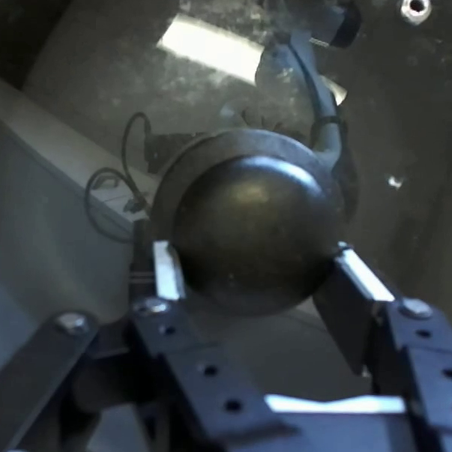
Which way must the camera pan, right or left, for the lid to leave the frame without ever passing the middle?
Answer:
Left
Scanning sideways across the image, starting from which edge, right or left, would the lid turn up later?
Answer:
Left
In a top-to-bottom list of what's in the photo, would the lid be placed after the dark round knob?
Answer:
No
